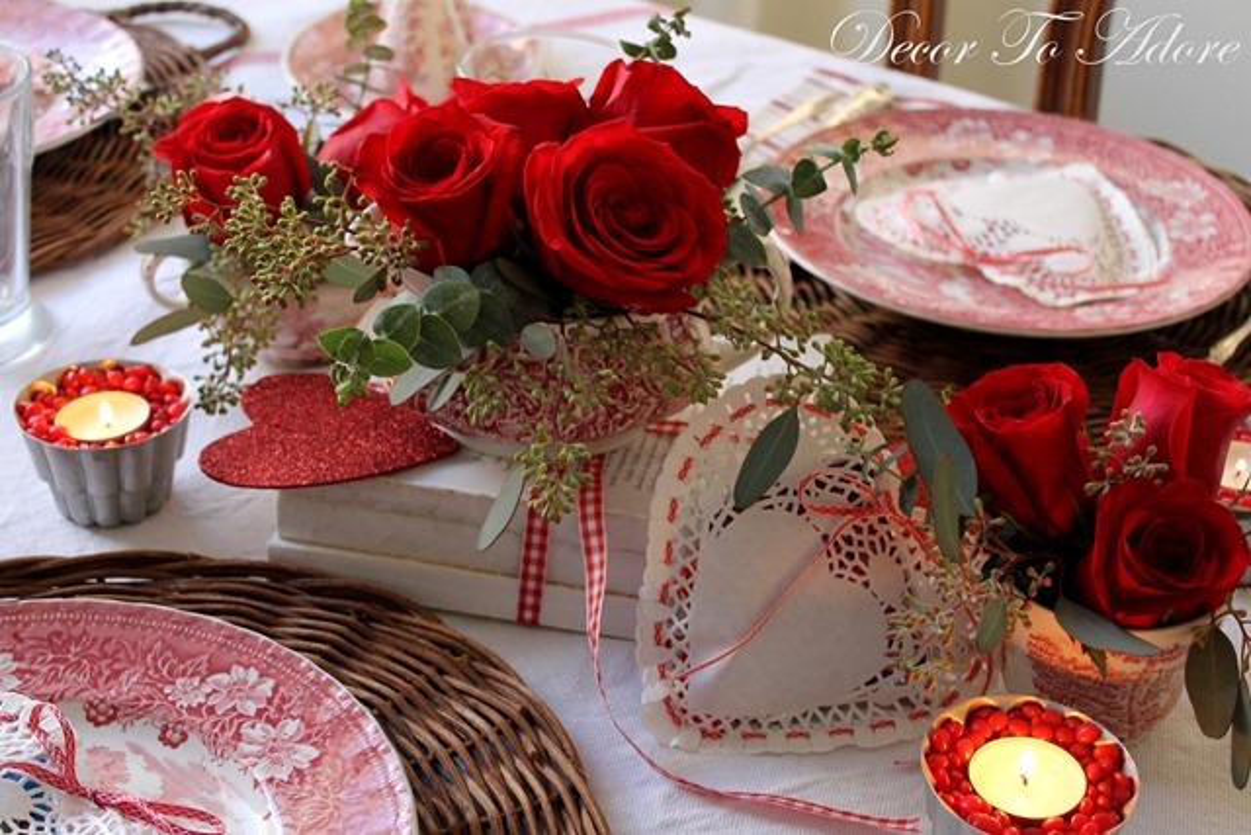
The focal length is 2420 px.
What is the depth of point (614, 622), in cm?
102.2
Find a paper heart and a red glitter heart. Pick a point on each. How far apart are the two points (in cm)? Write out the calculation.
Paper heart: pixel (780, 595), depth ≈ 97.1 cm
Red glitter heart: pixel (319, 437), depth ≈ 104.8 cm
Difference in the image plane ≈ 20.5 cm
Depth difference = 104.8 - 97.1 = 7.7 cm
Straight-line distance = √(difference in the image plane² + depth difference²) = √(20.5² + 7.7²) = 21.9 cm
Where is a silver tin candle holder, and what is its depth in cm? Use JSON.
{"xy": [108, 468], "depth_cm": 104.9}
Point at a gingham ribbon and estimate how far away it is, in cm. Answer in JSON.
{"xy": [532, 570], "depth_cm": 102.2}
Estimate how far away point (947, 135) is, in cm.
134.5
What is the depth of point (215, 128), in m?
1.09
